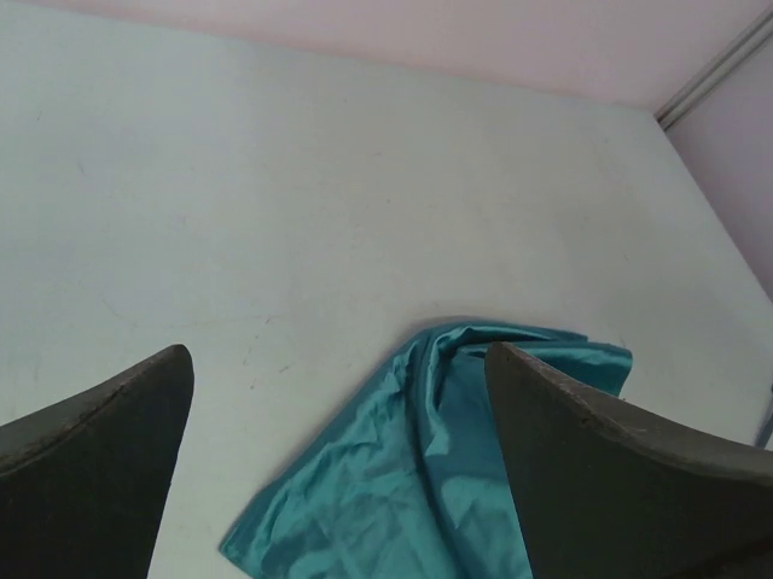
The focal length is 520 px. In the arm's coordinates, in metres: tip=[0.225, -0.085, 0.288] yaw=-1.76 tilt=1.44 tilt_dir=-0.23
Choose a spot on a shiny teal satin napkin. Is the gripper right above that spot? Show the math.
Shiny teal satin napkin: at (388, 506)
Where the gripper would land: (219, 508)
Offset right in the picture ≈ 0.134 m
Offset up in the picture ≈ 0.008 m
Picture right, in the arm's axes = (cos(yaw), sin(yaw)) = (cos(-1.76), sin(-1.76)) = (-0.188, -0.982)
Picture up, in the arm's axes = (-sin(yaw), cos(yaw)) = (0.982, -0.188)
Move = offset right × picture right + offset up × picture up = 0.134 × (-0.188, -0.982) + 0.008 × (0.982, -0.188) = (-0.017, -0.133) m
New position = tip + move = (0.225, -0.085) + (-0.017, -0.133) = (0.208, -0.218) m
Distance to move = √((-0.017)² + (-0.133)²) = 0.134 m
Lined up (within 0.02 m)? 0.134 ≥ 0.02, so no
